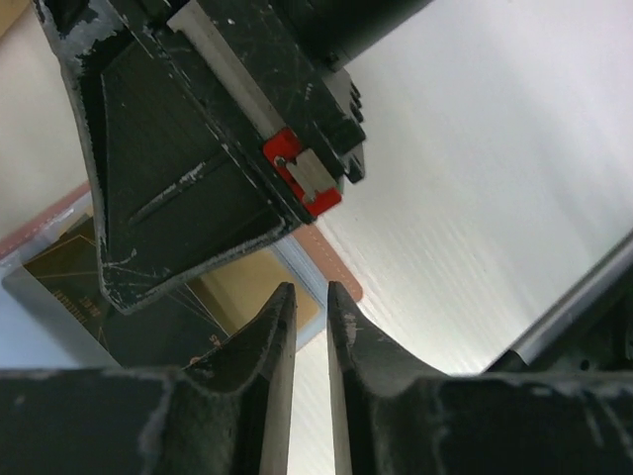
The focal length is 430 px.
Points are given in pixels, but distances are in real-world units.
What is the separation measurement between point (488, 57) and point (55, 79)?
184 millimetres

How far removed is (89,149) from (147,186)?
1.7 cm

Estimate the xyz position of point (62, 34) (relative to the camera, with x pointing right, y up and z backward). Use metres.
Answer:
(-0.055, 0.044, -0.092)

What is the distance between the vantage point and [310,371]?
7.36 inches

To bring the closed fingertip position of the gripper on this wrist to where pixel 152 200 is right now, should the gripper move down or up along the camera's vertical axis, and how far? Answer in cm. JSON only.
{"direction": "up", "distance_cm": 2.9}

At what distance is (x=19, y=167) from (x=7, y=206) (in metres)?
0.014

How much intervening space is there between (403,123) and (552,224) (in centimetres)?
9.8

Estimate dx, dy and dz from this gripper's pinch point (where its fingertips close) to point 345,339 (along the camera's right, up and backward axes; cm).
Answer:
(0.8, -0.3, 5.7)

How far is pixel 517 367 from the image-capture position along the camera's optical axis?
0.711 feet

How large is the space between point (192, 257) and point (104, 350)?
2.44 inches

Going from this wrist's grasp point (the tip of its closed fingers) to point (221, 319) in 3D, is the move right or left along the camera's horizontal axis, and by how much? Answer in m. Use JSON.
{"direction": "left", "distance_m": 0.034}

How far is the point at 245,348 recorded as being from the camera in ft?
0.289

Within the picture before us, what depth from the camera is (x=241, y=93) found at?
85mm

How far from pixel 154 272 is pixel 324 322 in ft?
0.261

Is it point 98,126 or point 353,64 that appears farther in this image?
point 353,64

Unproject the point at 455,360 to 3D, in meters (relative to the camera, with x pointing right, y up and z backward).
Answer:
(0.068, -0.060, -0.208)

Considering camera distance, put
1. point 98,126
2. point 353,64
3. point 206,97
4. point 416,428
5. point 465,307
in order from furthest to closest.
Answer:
point 465,307, point 353,64, point 98,126, point 206,97, point 416,428

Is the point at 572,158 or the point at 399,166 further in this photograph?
the point at 572,158

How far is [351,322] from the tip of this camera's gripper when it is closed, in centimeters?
4.7

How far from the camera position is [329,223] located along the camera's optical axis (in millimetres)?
184

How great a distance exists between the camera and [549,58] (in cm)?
21.1

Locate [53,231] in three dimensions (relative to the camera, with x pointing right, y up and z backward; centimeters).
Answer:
(-9.2, 0.2, -14.8)

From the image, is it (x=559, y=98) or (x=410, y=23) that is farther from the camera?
(x=559, y=98)

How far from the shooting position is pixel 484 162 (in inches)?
8.05

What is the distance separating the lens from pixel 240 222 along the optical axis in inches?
4.41

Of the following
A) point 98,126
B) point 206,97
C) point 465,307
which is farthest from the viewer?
point 465,307

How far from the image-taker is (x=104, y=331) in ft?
0.498
